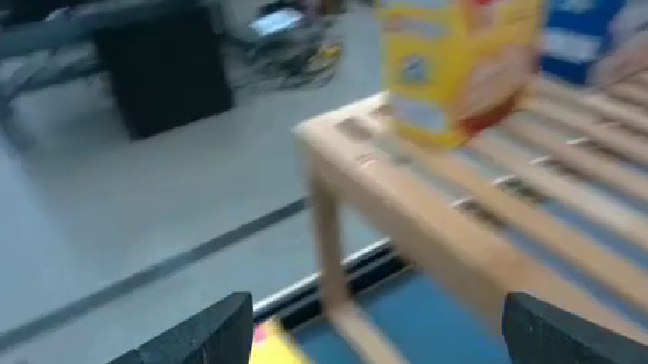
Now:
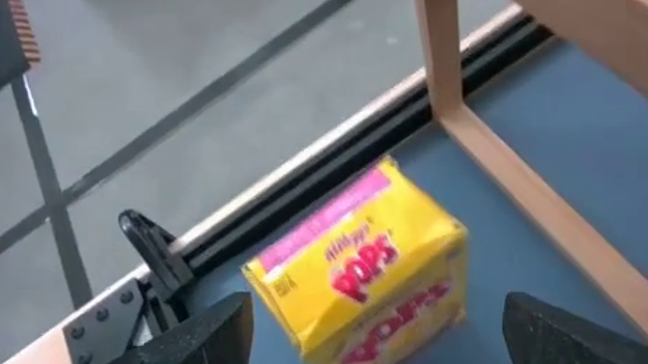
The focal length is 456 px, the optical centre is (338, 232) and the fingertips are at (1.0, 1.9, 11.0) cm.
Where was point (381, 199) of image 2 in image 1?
[257, 348]
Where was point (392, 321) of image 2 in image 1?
out of view
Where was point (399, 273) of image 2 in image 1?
out of view
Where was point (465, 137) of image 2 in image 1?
[349, 325]
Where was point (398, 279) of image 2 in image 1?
out of view
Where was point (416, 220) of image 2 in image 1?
out of view
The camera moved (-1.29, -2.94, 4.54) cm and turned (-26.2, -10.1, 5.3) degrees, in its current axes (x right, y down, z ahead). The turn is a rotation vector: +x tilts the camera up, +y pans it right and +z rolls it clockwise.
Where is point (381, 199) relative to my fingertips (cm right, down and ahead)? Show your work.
Same point in image 1: (257, 348)
Lens distortion: small
With the camera's turn undone = (257, 348) rotated by (26.2, 10.1, -5.3) degrees = (341, 138)
Parallax in y = 138 - 199 = -61 px
Pixels from centre = 138 - 232 = -94 px
Depth = (focal length × move down - pixels from centre × move ahead) / parallax = (456 × (-2.94) - (-94) × 4.54) / (-61) = (-1340.64 - (-426.76)) / (-61) = -913.88 / (-61) = 15.0 cm
Right of the camera = (x - centre x) × depth / focal length = (381 - 338) × 15.0 / 456 = 1.4 cm
Down from the camera = (y - centre y) × depth / focal length = (199 - 232) × 15.0 / 456 = -1.1 cm
Offset = (right, down, depth) - fingertips = (1.4, -1.1, 15.0) - (1.0, 1.9, 11.0) = (0.4, -3.0, 4.0) cm
Between the fingers? no
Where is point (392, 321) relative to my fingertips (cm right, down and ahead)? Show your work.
Same point in image 1: out of view, so can't triangulate
Depth by eye ≈ 17.8 cm
Right of the camera = (x - centre x) × depth / focal length = (392 - 338) × 17.8 / 456 = 2.1 cm
Down from the camera = (y - centre y) × depth / focal length = (321 - 232) × 17.8 / 456 = 3.5 cm
Offset = (right, down, depth) - fingertips = (2.1, 3.5, 17.8) - (1.0, 1.9, 11.0) = (1.1, 1.6, 6.8) cm
Between the fingers? no
